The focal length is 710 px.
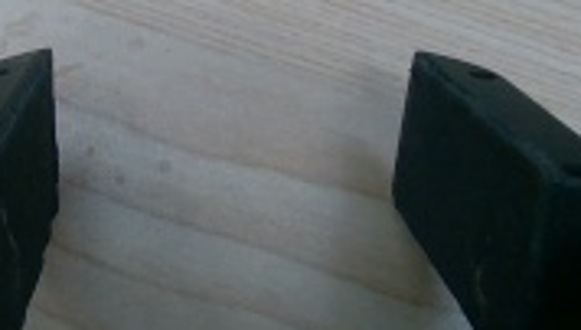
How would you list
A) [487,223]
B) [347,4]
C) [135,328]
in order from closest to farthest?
1. [487,223]
2. [135,328]
3. [347,4]

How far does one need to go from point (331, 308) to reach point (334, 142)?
2.6 centimetres

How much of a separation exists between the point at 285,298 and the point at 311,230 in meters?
0.011

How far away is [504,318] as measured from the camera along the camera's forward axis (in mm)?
79

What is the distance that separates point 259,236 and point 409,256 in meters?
0.022

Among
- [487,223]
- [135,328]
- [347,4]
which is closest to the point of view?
[487,223]

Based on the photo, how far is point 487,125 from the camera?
7.9 cm

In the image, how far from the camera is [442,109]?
8.8 cm

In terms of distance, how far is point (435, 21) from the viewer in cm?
13.0

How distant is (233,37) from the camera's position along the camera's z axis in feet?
0.402

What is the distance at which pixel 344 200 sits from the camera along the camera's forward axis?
11.4cm

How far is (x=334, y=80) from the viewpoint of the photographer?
12.2 centimetres

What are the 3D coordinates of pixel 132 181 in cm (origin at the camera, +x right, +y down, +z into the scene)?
(-2.5, 0.3, 11.0)

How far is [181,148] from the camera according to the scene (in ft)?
0.371

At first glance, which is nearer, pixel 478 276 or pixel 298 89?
pixel 478 276

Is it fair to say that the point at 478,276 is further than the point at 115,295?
No

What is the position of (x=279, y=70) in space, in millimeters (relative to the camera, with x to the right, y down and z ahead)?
(-2, -16, 121)

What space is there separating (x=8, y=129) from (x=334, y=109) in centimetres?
6.1

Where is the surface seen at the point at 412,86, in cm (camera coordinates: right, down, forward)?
(1.5, -1.0, 9.4)

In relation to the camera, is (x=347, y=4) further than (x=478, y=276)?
Yes

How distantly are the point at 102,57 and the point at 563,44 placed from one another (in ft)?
0.263

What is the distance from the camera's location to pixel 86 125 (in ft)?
0.367

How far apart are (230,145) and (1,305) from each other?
5.2 centimetres
